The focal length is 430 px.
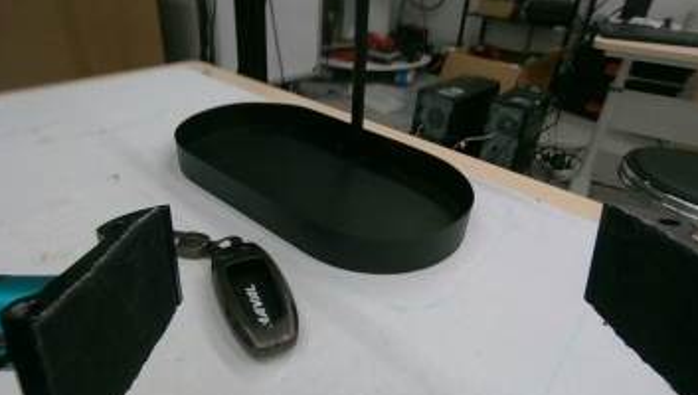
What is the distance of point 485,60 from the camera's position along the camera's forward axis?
8.966 feet

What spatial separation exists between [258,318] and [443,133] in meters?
1.642

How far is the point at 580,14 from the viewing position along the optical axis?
2875 mm

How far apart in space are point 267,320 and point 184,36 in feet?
7.044

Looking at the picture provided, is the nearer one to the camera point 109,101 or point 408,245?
point 408,245

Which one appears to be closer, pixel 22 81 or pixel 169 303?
pixel 169 303

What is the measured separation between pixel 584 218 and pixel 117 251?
1.351 ft

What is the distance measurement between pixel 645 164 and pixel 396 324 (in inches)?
40.49

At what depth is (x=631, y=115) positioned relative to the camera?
1.753 m

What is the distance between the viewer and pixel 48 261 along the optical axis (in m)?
0.278

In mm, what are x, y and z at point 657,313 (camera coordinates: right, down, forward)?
(54, 20, 76)

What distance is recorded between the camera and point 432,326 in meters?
0.256

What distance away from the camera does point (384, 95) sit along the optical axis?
2785 mm

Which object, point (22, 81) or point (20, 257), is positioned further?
point (22, 81)

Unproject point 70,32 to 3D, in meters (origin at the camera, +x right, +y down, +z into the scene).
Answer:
(-1.089, -0.645, 1.641)

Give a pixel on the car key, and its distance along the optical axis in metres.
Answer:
(256,295), 0.248 metres

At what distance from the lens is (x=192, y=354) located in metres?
0.225

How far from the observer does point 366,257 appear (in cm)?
28.6
